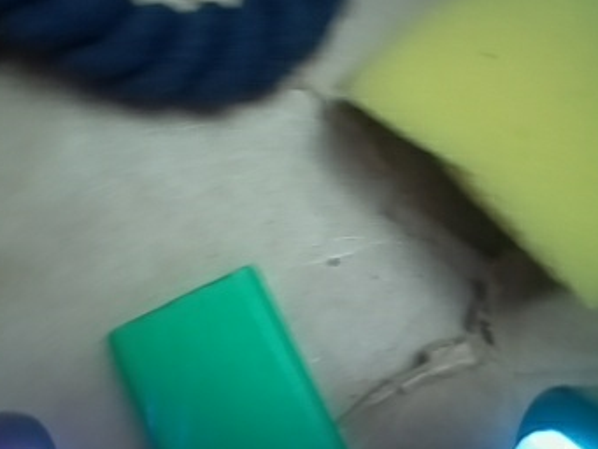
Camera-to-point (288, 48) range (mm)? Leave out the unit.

111

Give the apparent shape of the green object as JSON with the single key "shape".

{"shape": "rectangular block"}

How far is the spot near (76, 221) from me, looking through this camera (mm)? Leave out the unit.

109

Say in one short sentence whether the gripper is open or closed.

The gripper looks open, with its tips apart at the two bottom corners.

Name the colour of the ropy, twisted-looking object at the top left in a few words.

Dark navy blue

